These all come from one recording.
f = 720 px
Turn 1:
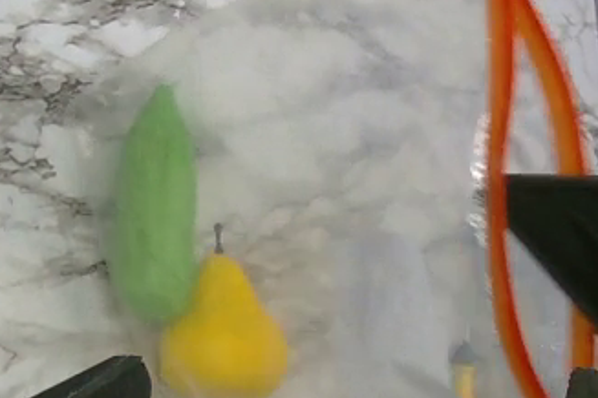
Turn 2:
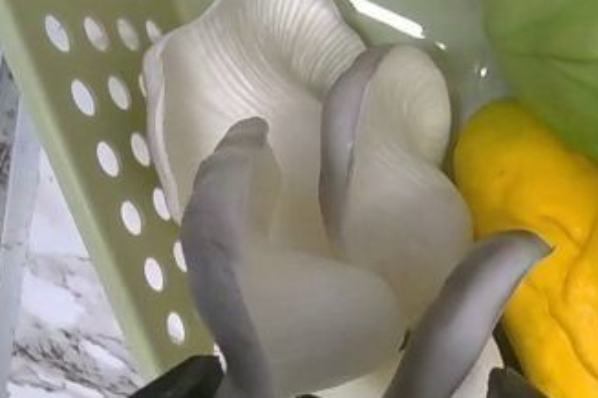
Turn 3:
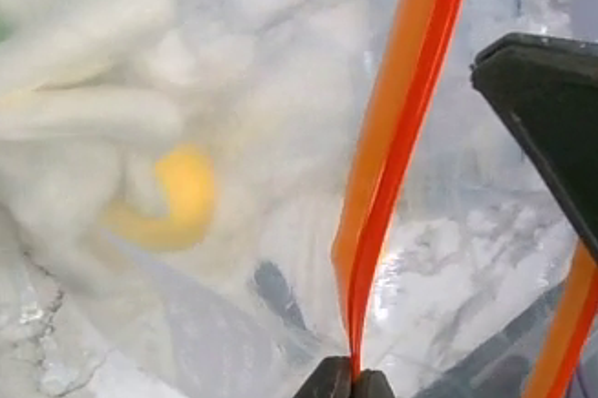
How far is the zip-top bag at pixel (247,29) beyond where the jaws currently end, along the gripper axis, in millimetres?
320 mm.
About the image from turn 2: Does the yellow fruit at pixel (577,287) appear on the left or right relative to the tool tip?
Right.
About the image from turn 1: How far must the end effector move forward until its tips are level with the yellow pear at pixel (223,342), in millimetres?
155 mm.
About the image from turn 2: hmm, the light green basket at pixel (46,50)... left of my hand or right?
Left.
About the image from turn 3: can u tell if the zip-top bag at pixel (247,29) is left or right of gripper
Left.
